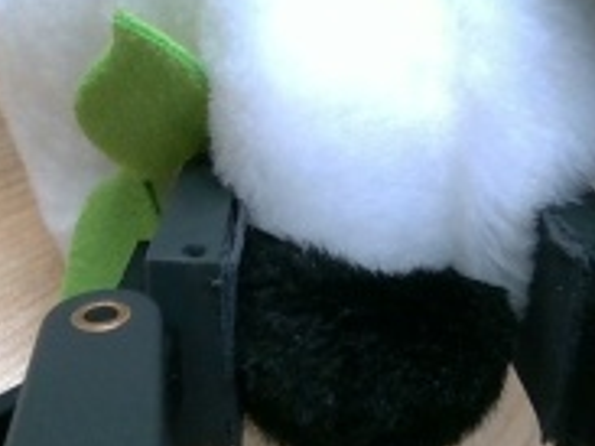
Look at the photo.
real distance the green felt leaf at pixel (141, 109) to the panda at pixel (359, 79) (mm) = 32
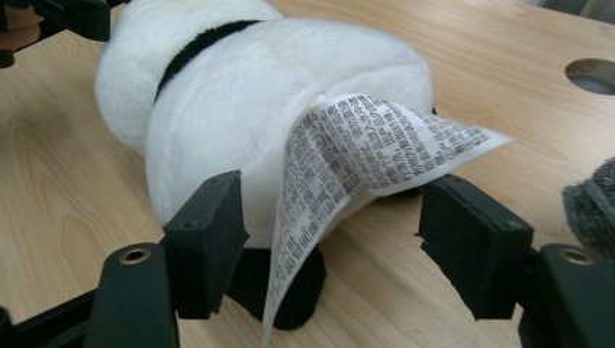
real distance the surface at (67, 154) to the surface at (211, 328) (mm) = 220
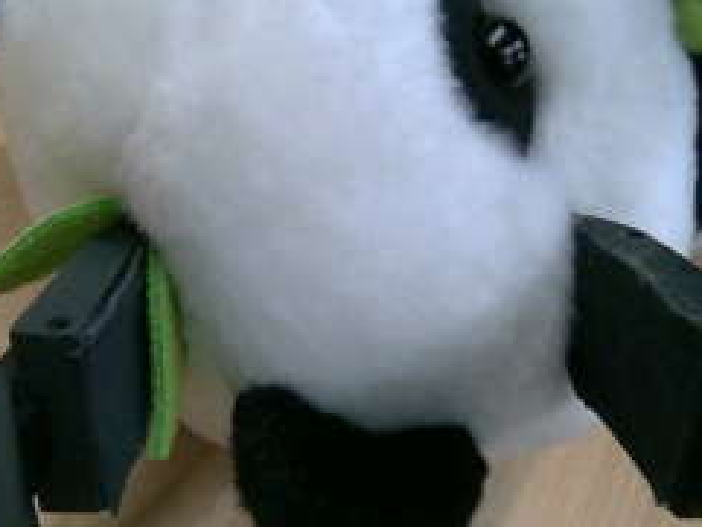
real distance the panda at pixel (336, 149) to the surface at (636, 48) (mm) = 57
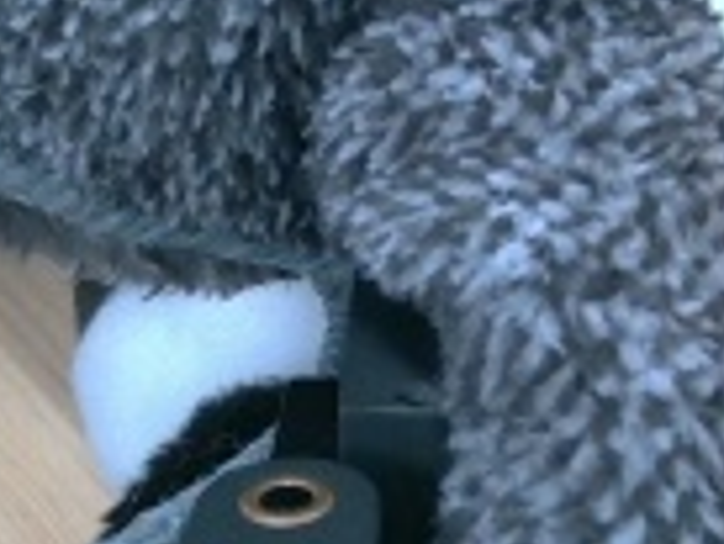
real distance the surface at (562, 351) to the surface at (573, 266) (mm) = 7
